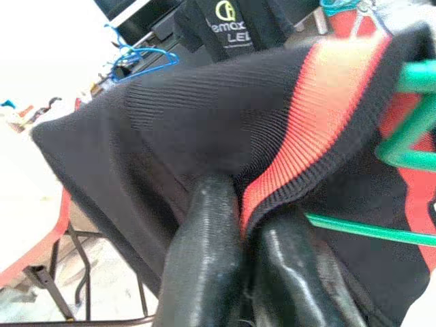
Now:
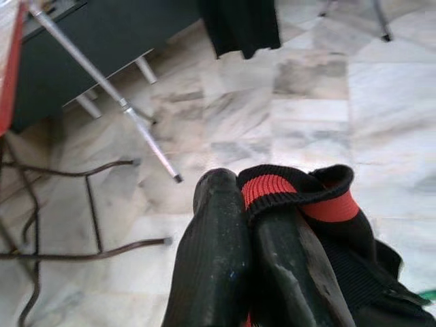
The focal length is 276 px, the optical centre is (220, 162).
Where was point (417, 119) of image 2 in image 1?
out of view
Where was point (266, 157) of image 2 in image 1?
hidden
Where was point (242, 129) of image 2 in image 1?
hidden
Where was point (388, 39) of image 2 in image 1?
hidden
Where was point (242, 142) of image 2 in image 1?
hidden
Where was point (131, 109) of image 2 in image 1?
hidden
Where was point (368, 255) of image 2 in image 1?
on the gripper
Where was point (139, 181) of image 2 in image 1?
hidden
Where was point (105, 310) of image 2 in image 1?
out of view
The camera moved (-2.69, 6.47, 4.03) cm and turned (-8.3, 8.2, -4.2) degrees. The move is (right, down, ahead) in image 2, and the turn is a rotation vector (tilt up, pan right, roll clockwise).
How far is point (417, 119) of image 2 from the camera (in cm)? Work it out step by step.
Same point in image 1: out of view, so can't triangulate
Depth ≈ 92.0 cm
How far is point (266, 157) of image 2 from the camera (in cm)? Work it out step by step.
Same point in image 1: hidden, so can't triangulate
Depth ≈ 104.7 cm
